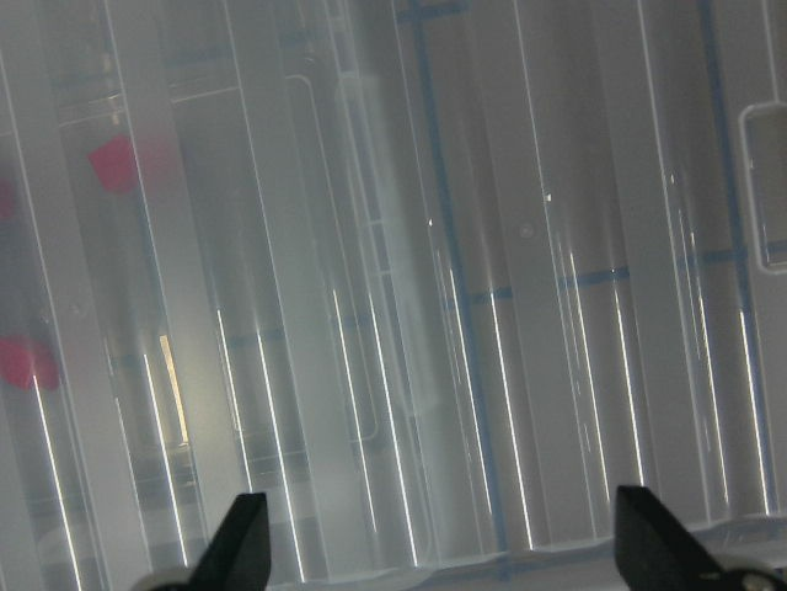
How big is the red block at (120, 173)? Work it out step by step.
Real span: about 4.3 cm
Edge pixels: (106, 143), (128, 191)
Span in pixels = sqrt((128 - 106)^2 + (191 - 143)^2) = 53 px
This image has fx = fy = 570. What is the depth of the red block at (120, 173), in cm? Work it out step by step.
Distance from the camera = focal length * real span / span in pixels = 570 * 4.3 / 53 = 46.2 cm
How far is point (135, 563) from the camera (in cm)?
49.6
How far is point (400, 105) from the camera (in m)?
0.473
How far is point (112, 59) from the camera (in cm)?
46.5
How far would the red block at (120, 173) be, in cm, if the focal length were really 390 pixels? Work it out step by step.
Distance from the camera = focal length * real span / span in pixels = 390 * 4.3 / 53 = 31.6 cm
